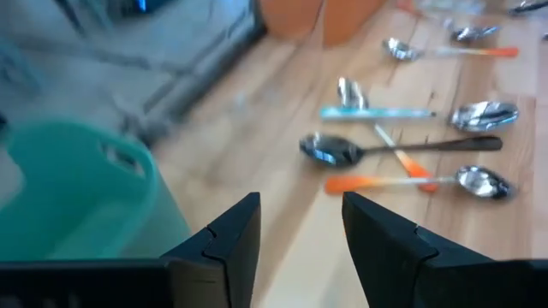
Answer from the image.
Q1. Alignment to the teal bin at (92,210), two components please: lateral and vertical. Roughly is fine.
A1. The horizontal and vertical correction to target the teal bin at (92,210) is 212 millimeters left and 101 millimeters down.

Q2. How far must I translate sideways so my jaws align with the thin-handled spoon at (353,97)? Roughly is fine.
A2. To line the gripper up with the thin-handled spoon at (353,97), it needs to move 81 millimeters right.

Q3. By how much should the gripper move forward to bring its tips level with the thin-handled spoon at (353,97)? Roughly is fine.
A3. Along the tool axis, the thin-handled spoon at (353,97) sits beyond the tool tip by 242 millimeters.

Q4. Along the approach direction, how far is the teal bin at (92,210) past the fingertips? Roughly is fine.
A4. The remaining forward travel before the fingers are even with the teal bin at (92,210) is 165 millimeters.

